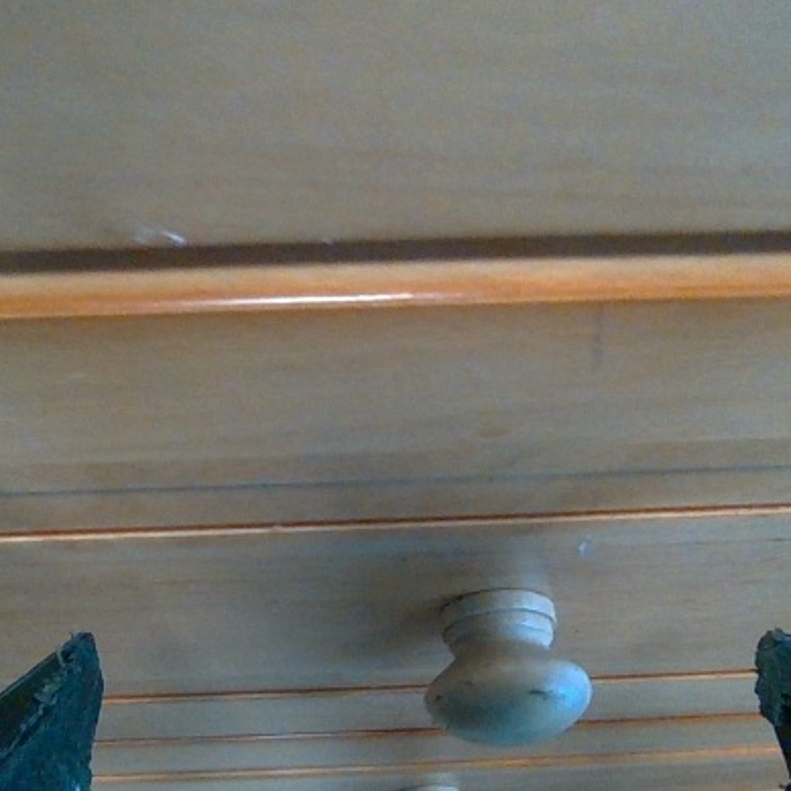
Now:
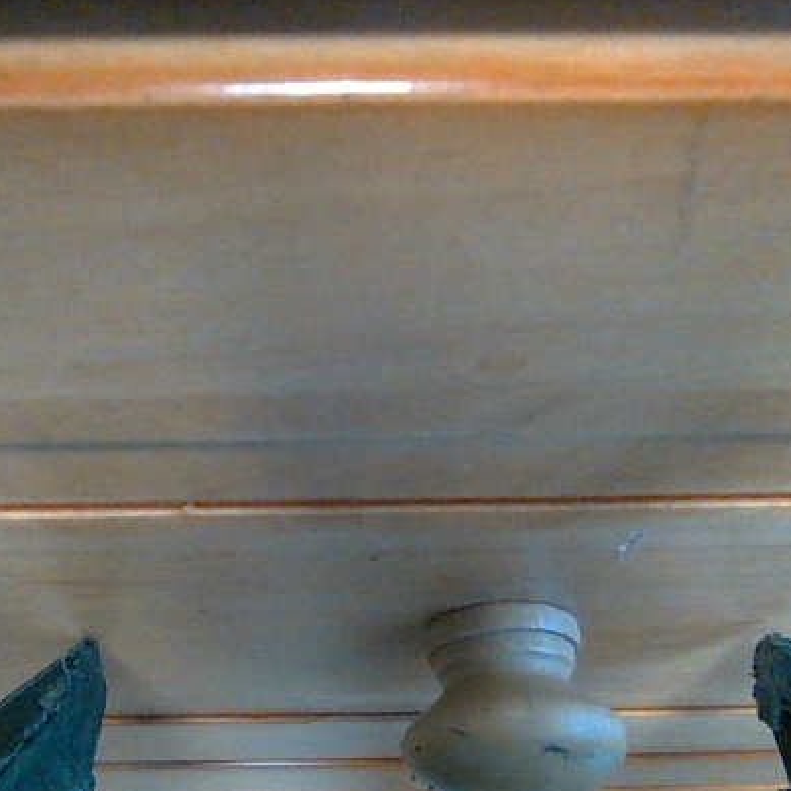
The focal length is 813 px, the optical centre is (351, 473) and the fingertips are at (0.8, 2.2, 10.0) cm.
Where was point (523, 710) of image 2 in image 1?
[514, 665]
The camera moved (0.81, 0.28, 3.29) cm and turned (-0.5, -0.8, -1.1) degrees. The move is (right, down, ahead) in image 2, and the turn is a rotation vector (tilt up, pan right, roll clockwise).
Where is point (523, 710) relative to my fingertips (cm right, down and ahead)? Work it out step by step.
Same point in image 1: (514, 665)
Lens distortion: small
Without the rotation = (514, 665) rotated by (0.5, 0.8, 1.1) degrees = (522, 661)
Shift in y = 661 - 710 = -49 px
Pixels from centre = 661 - 473 = 188 px
Depth = (focal length * move down - pixels from centre * move ahead) / shift = (813 * 0.28 - 188 * 3.29) / (-49) = (227.64 - 618.52) / (-49) = -390.88 / (-49) = 8.0 cm
Right of the camera = (x - centre x) * depth / focal length = (523 - 351) * 8.0 / 813 = 1.7 cm
Down from the camera = (y - centre y) * depth / focal length = (710 - 473) * 8.0 / 813 = 2.3 cm
Offset = (right, down, depth) - fingertips = (1.7, 2.3, 8.0) - (0.8, 2.2, 10.0) = (0.9, 0.1, -2.0) cm
Between the fingers? yes
